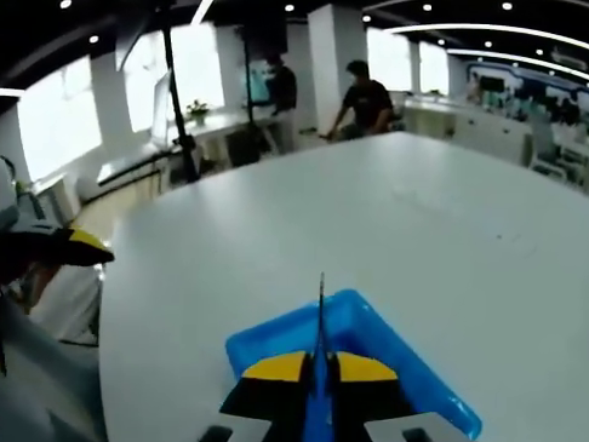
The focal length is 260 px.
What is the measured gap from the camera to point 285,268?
13.47 inches

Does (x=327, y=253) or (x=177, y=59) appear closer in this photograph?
(x=327, y=253)

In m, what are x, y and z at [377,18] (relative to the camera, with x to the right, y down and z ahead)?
(1.477, -3.944, 3.613)

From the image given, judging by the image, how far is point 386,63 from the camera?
4239 millimetres

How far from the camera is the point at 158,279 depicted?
1.139 feet

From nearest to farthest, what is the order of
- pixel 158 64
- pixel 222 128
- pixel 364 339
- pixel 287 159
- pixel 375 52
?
pixel 364 339 < pixel 287 159 < pixel 222 128 < pixel 158 64 < pixel 375 52

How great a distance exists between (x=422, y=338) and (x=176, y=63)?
4.369 m

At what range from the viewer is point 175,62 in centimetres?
311.5

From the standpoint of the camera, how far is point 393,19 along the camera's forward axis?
3.552 meters

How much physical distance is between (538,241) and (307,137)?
4.246 m

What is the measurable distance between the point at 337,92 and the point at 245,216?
3.584 meters

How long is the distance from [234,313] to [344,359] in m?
0.213

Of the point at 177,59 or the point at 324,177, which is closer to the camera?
the point at 324,177

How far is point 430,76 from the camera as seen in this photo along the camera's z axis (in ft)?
15.427

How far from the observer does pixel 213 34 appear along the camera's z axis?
10.452 feet

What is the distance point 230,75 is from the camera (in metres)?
3.654

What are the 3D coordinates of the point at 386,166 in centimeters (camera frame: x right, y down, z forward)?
(24.8, -15.1, 65.8)

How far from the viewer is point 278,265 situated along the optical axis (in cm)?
34.8

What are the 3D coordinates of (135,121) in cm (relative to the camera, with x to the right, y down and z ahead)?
(-252.6, -155.1, 324.0)

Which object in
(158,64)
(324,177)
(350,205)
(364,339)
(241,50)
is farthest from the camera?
(158,64)

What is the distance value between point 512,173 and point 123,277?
1012mm

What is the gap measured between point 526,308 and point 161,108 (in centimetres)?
98.2
